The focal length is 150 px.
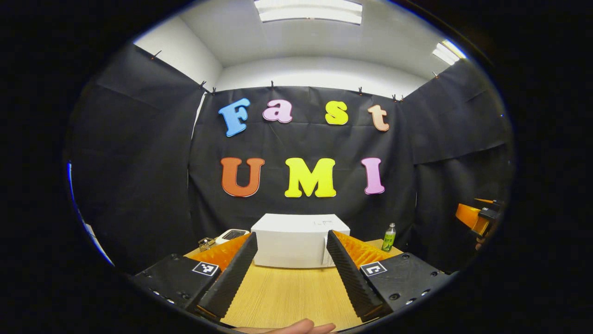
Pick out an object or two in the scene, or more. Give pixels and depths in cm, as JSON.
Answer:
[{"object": "square black-and-white marker", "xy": [374, 268], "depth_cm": 6.2}]

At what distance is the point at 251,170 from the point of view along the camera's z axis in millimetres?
932

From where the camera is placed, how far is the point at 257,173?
933 mm

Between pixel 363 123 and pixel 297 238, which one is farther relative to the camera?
pixel 363 123

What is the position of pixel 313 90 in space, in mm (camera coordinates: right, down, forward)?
(154, -714, 1015)

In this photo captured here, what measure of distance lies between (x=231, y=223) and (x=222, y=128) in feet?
2.508

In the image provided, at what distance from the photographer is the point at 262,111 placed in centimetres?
98.9

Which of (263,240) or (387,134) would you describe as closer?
(263,240)

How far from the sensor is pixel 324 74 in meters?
1.179

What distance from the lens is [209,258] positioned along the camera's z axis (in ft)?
0.269

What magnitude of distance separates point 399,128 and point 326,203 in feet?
3.037

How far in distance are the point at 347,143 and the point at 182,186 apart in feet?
3.921

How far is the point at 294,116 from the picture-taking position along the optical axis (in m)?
0.991

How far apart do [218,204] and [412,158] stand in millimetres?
1498

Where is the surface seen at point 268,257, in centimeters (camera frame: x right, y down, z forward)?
(-10.7, 40.2, 49.1)

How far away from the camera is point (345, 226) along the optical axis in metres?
0.547

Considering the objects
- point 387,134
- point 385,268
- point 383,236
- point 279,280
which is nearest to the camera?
point 385,268

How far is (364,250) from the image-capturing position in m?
0.096
